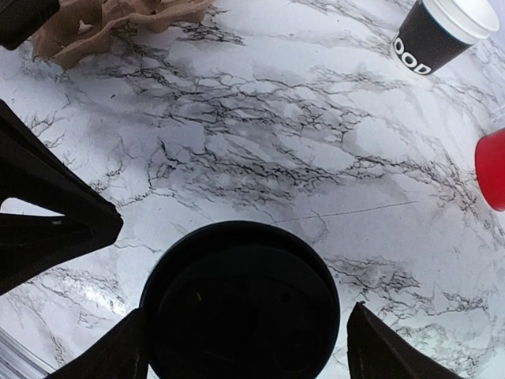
Operator: With two side-by-side cameras at this spot, which would have the bigger pixel offset between views: the brown cup carrier or the black lid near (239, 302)?
Robot: The black lid.
Operator: If the rule is 'grab the black lid unless it is closer to the camera than the brown cup carrier', should the black lid be grabbed?
Robot: No.
Operator: Starting from the middle of the photo, should the arm slide left or right to avoid the brown cup carrier?
Robot: Right.
Operator: If something is placed just right of the brown cup carrier in the picture, is it on the side of the brown cup carrier that faces the black lid?
Robot: Yes.
Operator: Which is safer from a crop that removes the bottom part of the photo, the black lid or the brown cup carrier?
Robot: The brown cup carrier.
Operator: Reading the picture upward from its lower edge, which comes last, the black lid or the brown cup carrier?
Robot: The brown cup carrier.
